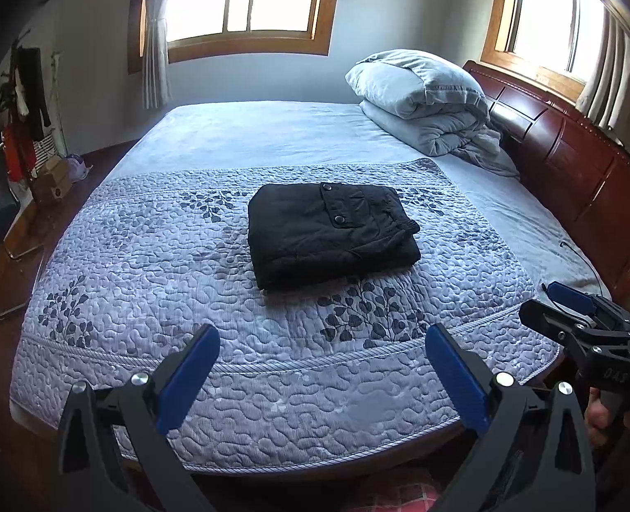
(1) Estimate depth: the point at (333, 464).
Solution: 25.0 cm.
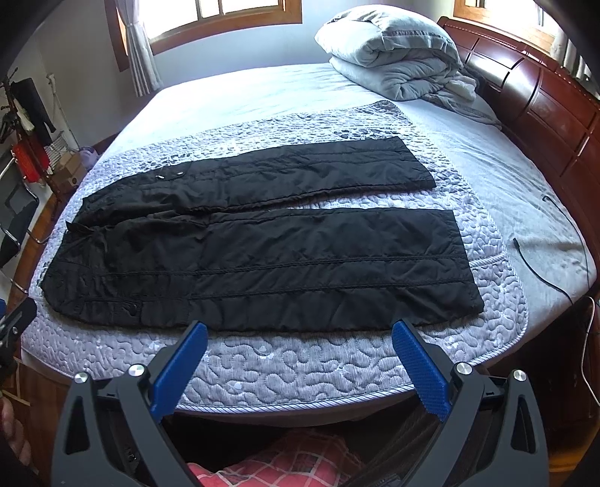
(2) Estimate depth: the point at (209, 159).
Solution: 52.2 cm.
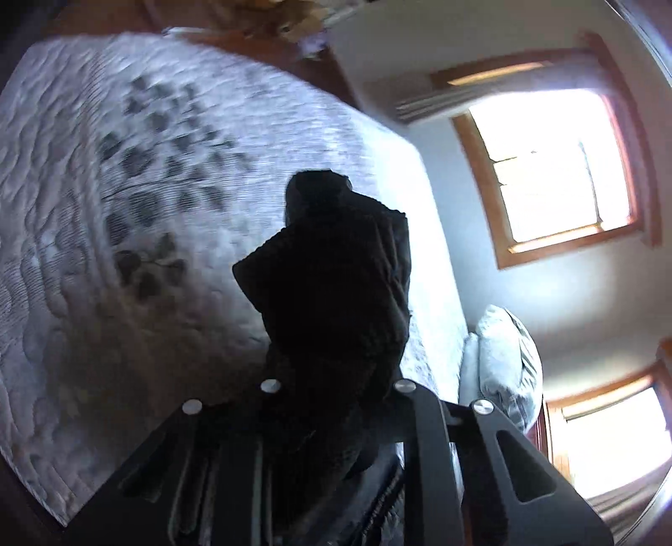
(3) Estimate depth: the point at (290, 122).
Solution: 39.4 cm.
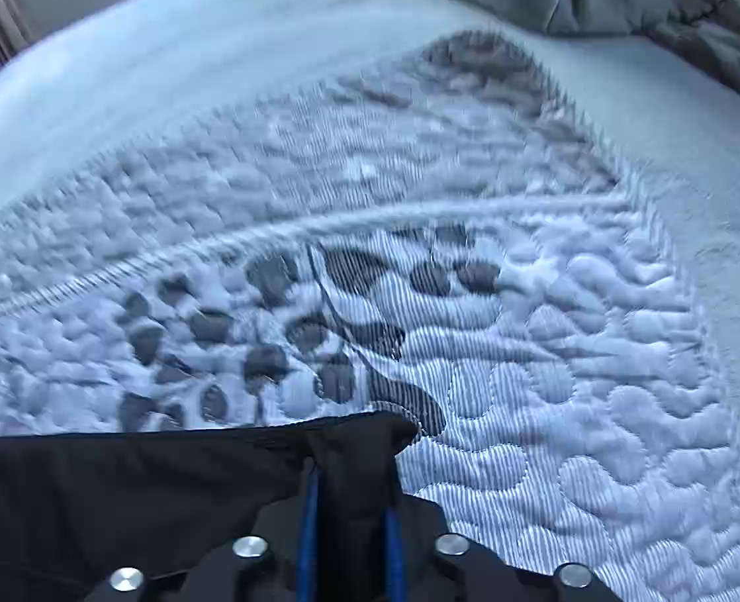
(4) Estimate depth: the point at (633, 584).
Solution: 9.5 cm.
